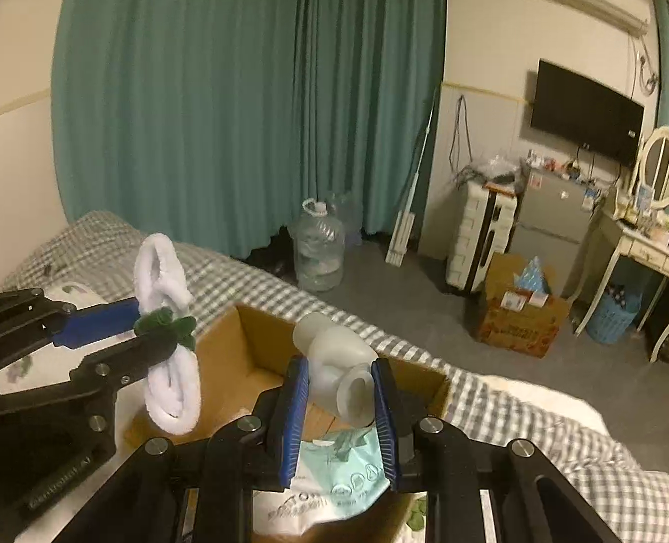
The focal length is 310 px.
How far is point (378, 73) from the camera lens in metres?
1.642

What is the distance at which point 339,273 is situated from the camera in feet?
5.622

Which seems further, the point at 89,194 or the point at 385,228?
the point at 385,228

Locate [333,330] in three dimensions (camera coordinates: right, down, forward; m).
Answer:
(-0.001, 0.025, 0.129)

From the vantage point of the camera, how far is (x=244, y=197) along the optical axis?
1.669 m

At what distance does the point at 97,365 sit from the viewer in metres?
0.100

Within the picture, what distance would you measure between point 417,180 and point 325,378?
1934mm

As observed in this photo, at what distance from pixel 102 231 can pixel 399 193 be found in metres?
1.726

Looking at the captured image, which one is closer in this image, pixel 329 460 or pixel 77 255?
pixel 329 460

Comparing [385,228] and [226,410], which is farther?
[385,228]

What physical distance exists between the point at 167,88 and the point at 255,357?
1231 mm

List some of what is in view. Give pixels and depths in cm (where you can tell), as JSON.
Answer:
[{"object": "floor box", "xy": [520, 315], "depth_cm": 118.1}, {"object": "water jug", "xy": [318, 255]}, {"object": "dressing table", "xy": [650, 250]}, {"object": "teal-and-white packet", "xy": [335, 475], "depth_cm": 17.9}]

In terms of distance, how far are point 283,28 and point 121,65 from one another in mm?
1116

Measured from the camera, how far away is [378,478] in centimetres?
18.0

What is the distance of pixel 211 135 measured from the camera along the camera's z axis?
130.0 centimetres

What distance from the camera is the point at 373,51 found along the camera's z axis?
160.5 cm

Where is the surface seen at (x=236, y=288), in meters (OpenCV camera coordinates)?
(-0.157, 0.026, 0.480)

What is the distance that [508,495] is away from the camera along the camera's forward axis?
0.049 m
